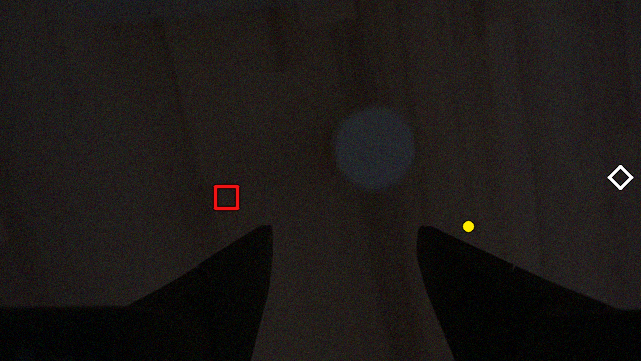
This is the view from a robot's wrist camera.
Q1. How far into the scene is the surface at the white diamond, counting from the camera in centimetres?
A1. 27.1

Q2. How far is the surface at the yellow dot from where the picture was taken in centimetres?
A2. 26.2

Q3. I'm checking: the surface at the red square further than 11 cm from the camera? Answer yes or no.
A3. yes

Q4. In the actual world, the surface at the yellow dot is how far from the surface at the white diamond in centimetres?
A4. 13.9

